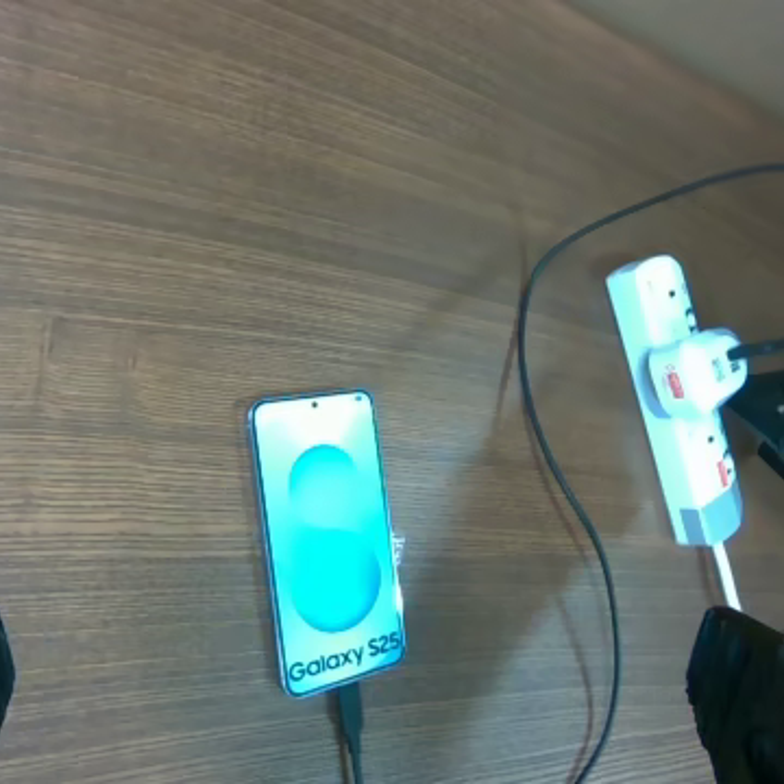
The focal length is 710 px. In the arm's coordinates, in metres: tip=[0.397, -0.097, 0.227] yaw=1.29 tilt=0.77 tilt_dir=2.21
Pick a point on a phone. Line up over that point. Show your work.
Phone: pixel (321, 486)
Where the gripper would land: (72, 533)
Offset right in the image ≈ 0.118 m
Offset up in the image ≈ 0.020 m
Image right, in the arm's axes = (cos(yaw), sin(yaw)) = (cos(1.29), sin(1.29)) = (0.277, 0.961)
Image up, in the arm's axes = (-sin(yaw), cos(yaw)) = (-0.961, 0.277)
Move = offset right × image right + offset up × image up = 0.118 × (0.277, 0.961) + 0.020 × (-0.961, 0.277) = (0.013, 0.119) m
Target = tip + move = (0.397, -0.097) + (0.013, 0.119) = (0.410, 0.022) m
Length of the move = √(0.013² + 0.119²) = 0.120 m
Lined up to begin with (within 0.02 m)? 0.120 ≥ 0.02, so no
